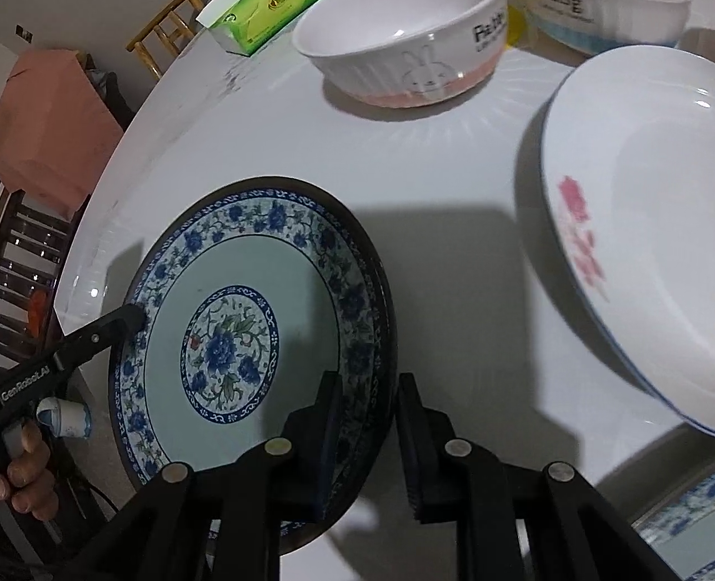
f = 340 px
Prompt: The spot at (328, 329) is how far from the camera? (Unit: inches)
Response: roughly 5.7 inches

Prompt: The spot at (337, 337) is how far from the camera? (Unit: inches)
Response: roughly 5.6 inches

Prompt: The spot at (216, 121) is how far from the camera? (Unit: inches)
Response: roughly 11.0 inches

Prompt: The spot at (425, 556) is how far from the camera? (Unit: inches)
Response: roughly 4.1 inches

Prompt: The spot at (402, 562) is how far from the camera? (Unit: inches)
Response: roughly 4.2 inches

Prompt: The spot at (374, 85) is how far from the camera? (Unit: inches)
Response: roughly 5.3 inches

